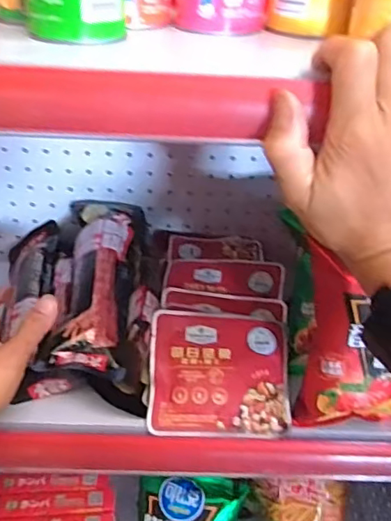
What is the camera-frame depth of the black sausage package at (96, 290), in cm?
59.2
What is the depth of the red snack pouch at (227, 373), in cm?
52.8
